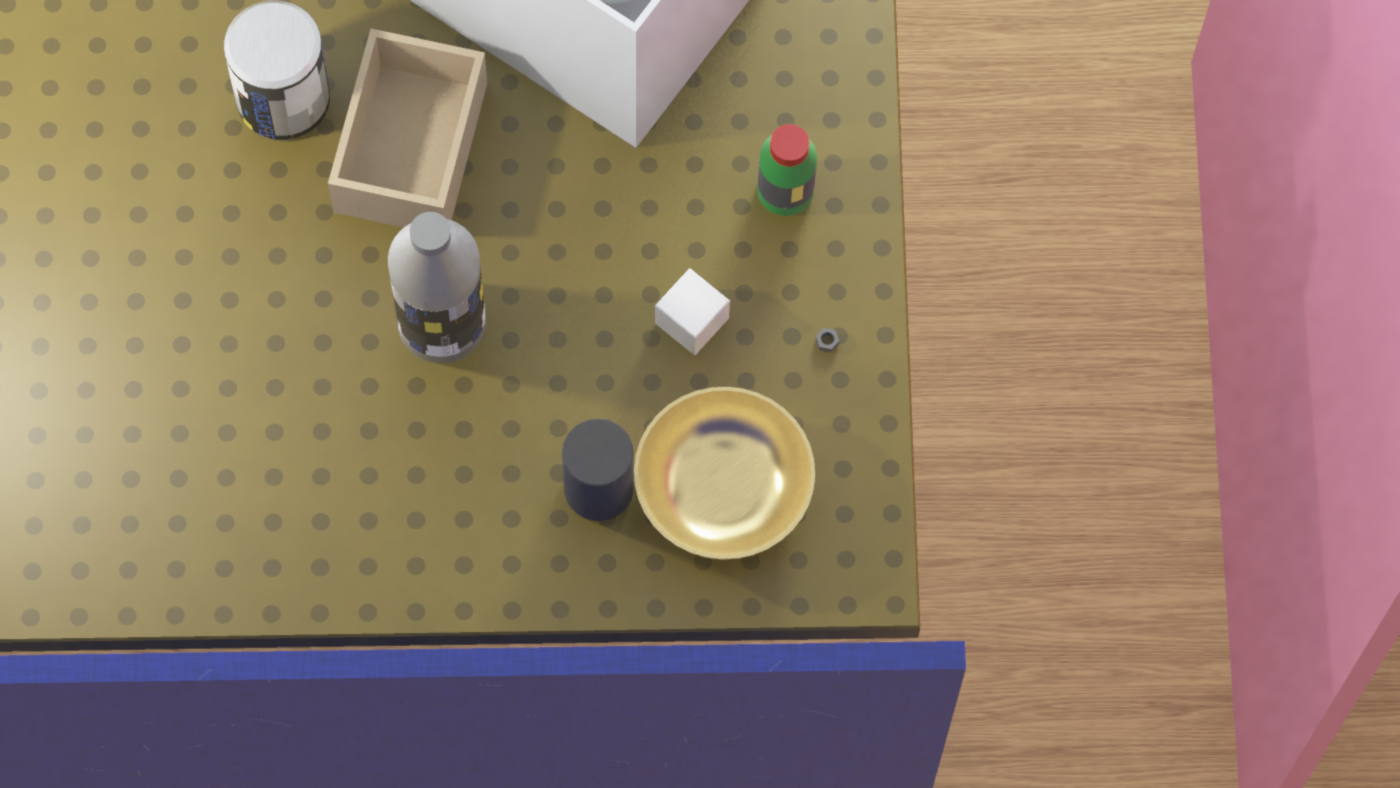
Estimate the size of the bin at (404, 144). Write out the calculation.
True span ≈ 14.7 cm
Edge pixels: (384, 222), (431, 41)
Apparent span = √((431 − 384)² + (222 − 41)²) = 187 px
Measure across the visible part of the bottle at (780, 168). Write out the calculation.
True span ≈ 4.3 cm
Edge pixels: (759, 167), (815, 172)
Apparent span = √((815 − 759)² + (172 − 167)²) = 56 px
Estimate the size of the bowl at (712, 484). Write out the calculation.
True span ≈ 13.4 cm
Edge pixels: (662, 534), (786, 411)
Apparent span = √((786 − 662)² + (534 − 411)²) = 175 px
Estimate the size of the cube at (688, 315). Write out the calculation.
True span ≈ 5.0 cm
Edge pixels: (671, 336), (712, 287)
Apparent span = √((712 − 671)² + (336 − 287)²) = 64 px
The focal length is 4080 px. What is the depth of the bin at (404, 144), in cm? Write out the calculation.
Depth = focal length × true span ÷ apparent span = 4080 × 14.7 ÷ 187 = 320.7 cm
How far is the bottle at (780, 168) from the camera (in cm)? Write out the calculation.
Depth = focal length × true span ÷ apparent span = 4080 × 4.3 ÷ 56 = 313.3 cm
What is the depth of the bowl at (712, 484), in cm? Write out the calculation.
Depth = focal length × true span ÷ apparent span = 4080 × 13.4 ÷ 175 = 312.4 cm
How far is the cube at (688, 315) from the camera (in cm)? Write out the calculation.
Depth = focal length × true span ÷ apparent span = 4080 × 5.0 ÷ 64 = 318.8 cm
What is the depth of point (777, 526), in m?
3.103
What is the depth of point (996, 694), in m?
3.821
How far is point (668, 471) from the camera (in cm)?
312.6
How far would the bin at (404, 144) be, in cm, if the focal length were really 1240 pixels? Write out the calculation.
Depth = focal length × true span ÷ apparent span = 1240 × 14.7 ÷ 187 = 97.5 cm
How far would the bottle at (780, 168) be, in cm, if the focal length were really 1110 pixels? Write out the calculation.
Depth = focal length × true span ÷ apparent span = 1110 × 4.3 ÷ 56 = 85.2 cm
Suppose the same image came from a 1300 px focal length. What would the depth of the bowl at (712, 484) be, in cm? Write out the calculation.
Depth = focal length × true span ÷ apparent span = 1300 × 13.4 ÷ 175 = 99.5 cm
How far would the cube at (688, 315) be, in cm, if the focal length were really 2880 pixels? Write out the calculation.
Depth = focal length × true span ÷ apparent span = 2880 × 5.0 ÷ 64 = 225.0 cm
